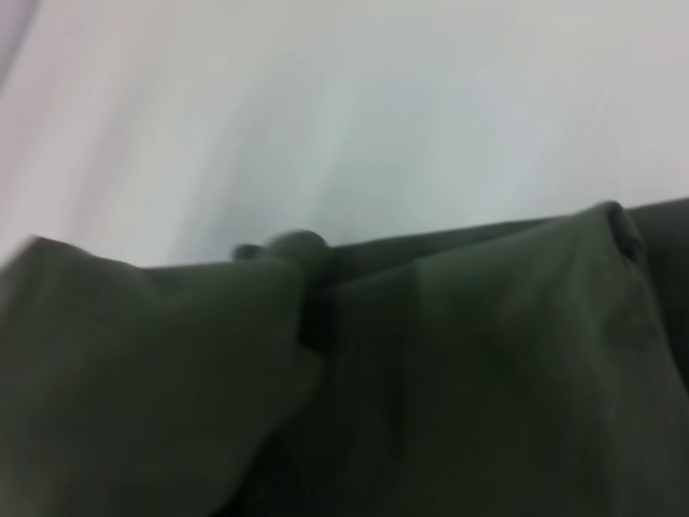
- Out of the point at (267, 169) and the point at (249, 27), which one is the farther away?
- The point at (249, 27)
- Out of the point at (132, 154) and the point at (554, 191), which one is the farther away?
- The point at (132, 154)
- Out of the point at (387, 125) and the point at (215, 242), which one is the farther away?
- The point at (215, 242)
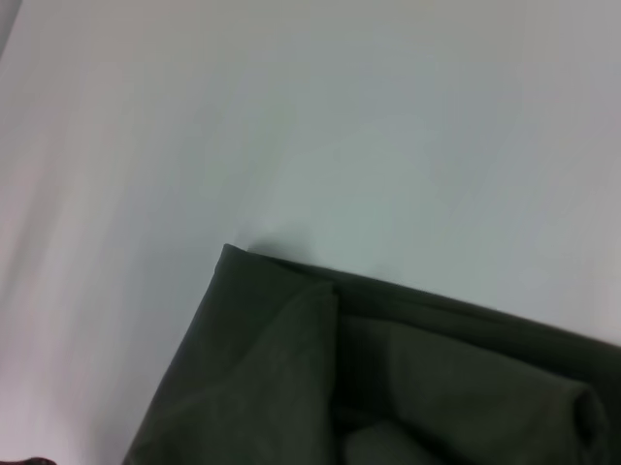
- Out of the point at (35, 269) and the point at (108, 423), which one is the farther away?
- The point at (35, 269)
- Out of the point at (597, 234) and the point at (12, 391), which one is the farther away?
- The point at (12, 391)
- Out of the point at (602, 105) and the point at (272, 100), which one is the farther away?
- The point at (272, 100)
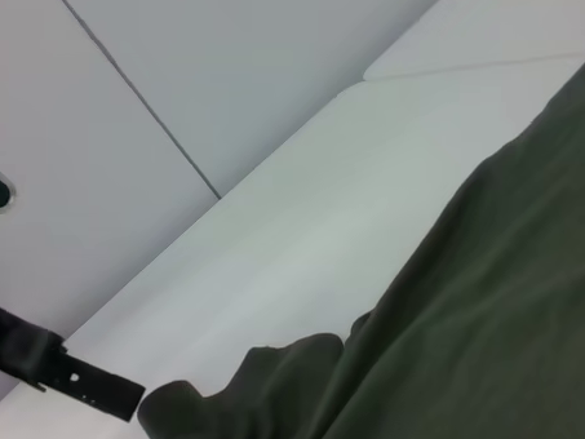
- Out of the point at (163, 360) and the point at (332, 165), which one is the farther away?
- The point at (332, 165)
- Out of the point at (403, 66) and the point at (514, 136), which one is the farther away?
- The point at (403, 66)
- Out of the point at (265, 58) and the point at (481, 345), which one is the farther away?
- The point at (265, 58)
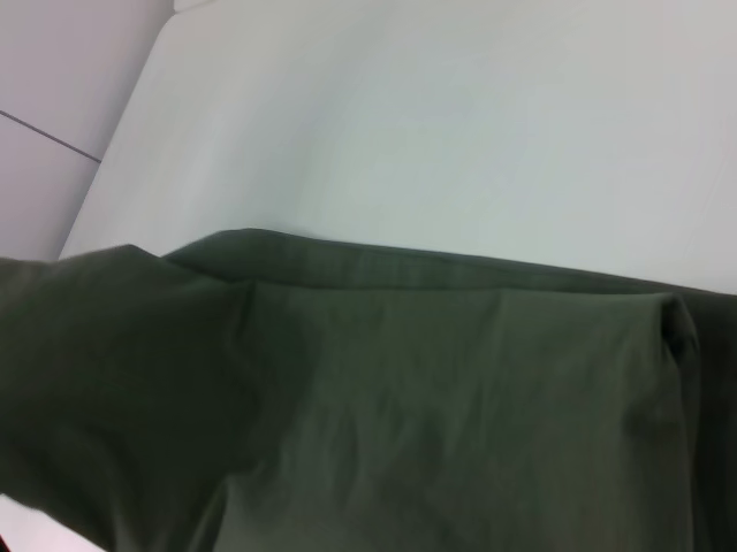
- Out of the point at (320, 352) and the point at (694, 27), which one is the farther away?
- The point at (320, 352)
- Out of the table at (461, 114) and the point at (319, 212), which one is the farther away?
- The point at (319, 212)
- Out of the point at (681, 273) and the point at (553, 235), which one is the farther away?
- The point at (553, 235)
